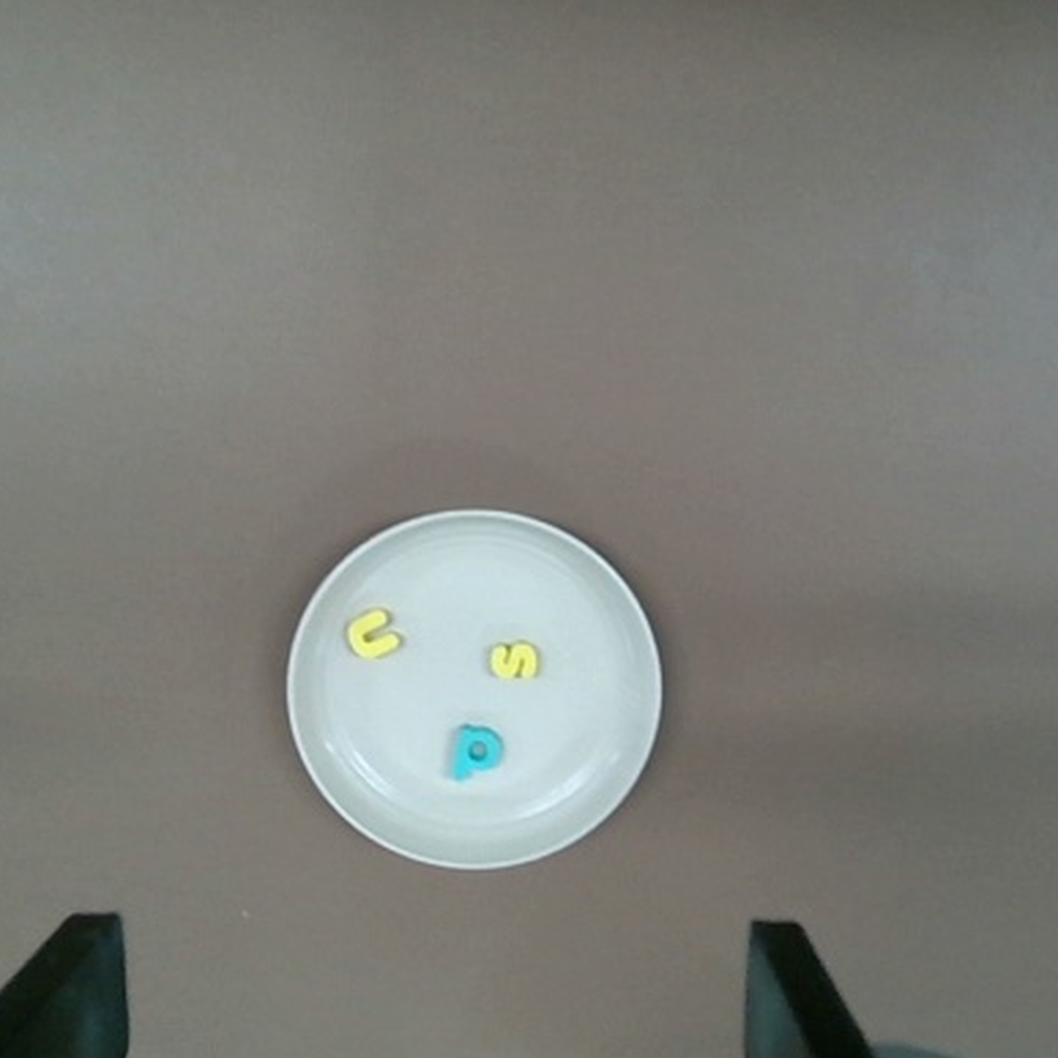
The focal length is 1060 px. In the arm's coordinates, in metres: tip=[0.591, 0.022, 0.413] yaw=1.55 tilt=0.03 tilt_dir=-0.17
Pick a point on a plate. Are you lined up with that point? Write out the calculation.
Plate: at (474, 662)
Going straight down, the gripper lands at: (490, 561)
Error right in the picture ≈ -0.010 m
Error up in the picture ≈ -0.057 m
Picture right, in the arm's axes = (cos(yaw), sin(yaw)) = (cos(1.55), sin(1.55)) = (0.021, 1.000)
Picture up, in the arm's axes = (-sin(yaw), cos(yaw)) = (-1.000, 0.021)
Move = error right * picture right + error up * picture up = -0.010 * (0.021, 1.000) + (-0.057) * (-1.000, 0.021) = (0.057, -0.011) m
Goal = tip + move = (0.591, 0.022) + (0.057, -0.011) = (0.648, 0.011) m
Length of the move = sqrt(0.057^2 + (-0.011)^2) = 0.058 m
Lined up (within 0.02 m)? 0.058 >= 0.02, so no
